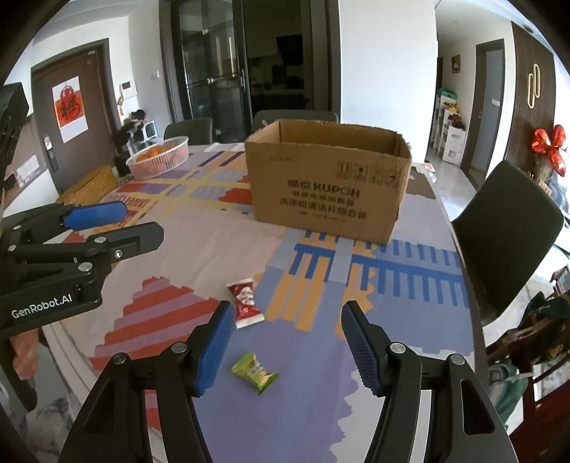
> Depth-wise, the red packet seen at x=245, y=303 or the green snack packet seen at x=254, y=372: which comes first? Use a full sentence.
Depth-wise, of the red packet seen at x=245, y=303 and the green snack packet seen at x=254, y=372, the nearer is the green snack packet.
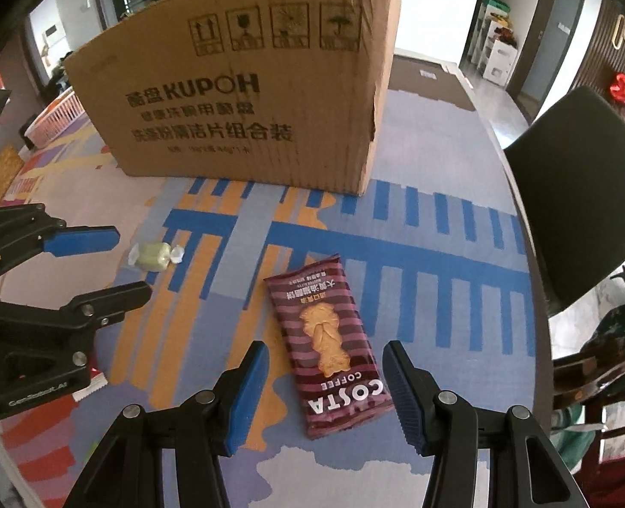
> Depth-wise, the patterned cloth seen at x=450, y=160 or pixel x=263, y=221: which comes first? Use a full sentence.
Depth-wise, of the patterned cloth seen at x=450, y=160 and pixel x=263, y=221, the nearer is pixel x=263, y=221.
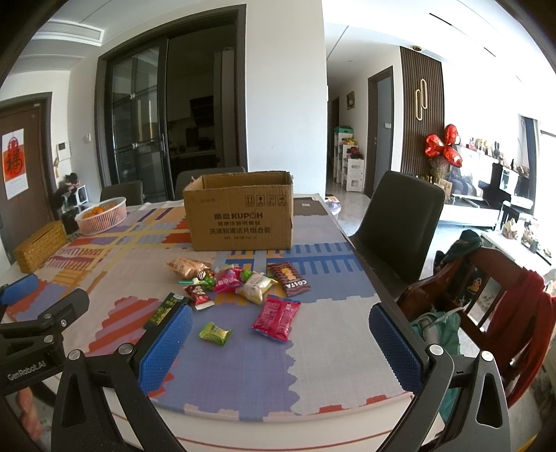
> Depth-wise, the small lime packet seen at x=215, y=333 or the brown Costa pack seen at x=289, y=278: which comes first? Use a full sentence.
Depth-wise, of the small lime packet seen at x=215, y=333 and the brown Costa pack seen at x=289, y=278, the nearer is the small lime packet.
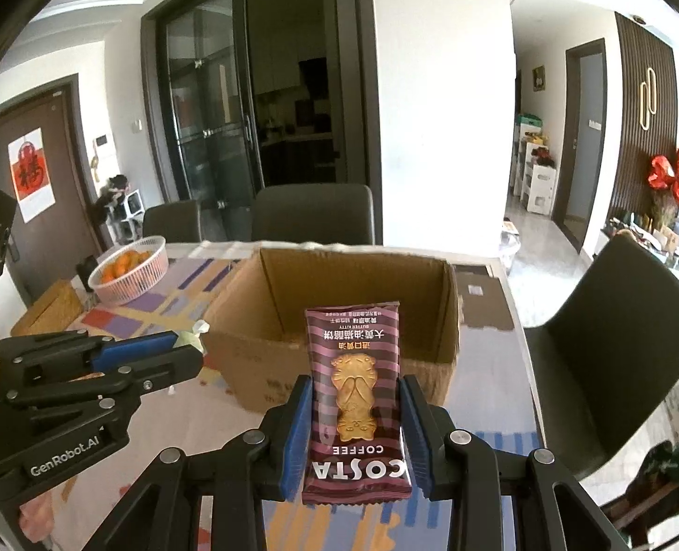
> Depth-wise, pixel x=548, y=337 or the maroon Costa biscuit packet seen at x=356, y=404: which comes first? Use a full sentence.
Depth-wise, of pixel x=548, y=337 and the maroon Costa biscuit packet seen at x=356, y=404, the nearer is the maroon Costa biscuit packet seen at x=356, y=404.
